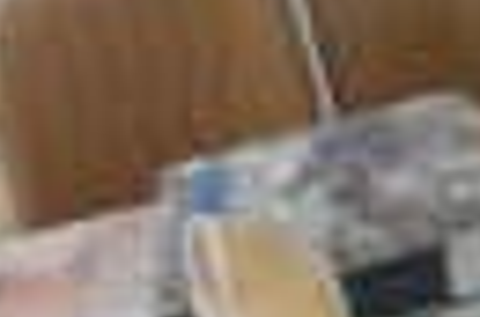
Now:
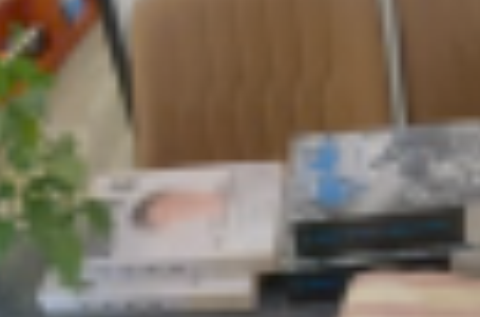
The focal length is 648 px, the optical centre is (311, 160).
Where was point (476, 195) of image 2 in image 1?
[459, 218]
